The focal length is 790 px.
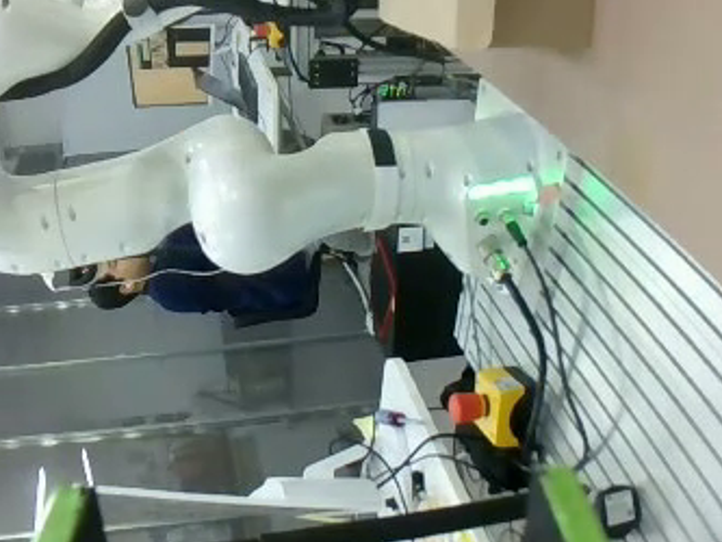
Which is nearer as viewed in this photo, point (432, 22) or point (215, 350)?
point (432, 22)

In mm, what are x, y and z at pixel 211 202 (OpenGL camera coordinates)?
(-149, 69, -767)

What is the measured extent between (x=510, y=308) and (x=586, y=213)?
217mm

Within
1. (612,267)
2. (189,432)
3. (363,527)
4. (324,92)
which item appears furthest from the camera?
(189,432)

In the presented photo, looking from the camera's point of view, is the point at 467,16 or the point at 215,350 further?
the point at 215,350

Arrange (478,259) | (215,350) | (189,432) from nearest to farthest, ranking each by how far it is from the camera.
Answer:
1. (478,259)
2. (189,432)
3. (215,350)

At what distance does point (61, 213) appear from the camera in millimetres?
757

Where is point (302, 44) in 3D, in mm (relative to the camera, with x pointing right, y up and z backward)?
(-171, 697, -2326)

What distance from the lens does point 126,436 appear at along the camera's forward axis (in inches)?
143.27

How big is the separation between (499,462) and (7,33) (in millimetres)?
742

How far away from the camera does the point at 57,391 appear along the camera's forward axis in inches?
148.15

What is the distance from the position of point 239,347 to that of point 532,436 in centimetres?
342.1

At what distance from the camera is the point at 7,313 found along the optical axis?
4084 millimetres

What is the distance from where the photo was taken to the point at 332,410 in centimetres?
401.0

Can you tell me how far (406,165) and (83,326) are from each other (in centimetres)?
366.2

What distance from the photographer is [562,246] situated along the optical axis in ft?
2.746

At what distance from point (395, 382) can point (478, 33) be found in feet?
2.440

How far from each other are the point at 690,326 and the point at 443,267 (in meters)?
1.722

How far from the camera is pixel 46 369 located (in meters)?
3.855

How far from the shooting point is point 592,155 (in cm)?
51.8

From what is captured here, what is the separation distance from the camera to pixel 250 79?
292.8 cm

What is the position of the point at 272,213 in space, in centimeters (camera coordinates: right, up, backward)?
(-8.9, 5.8, -77.6)

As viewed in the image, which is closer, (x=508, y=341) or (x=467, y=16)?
(x=467, y=16)
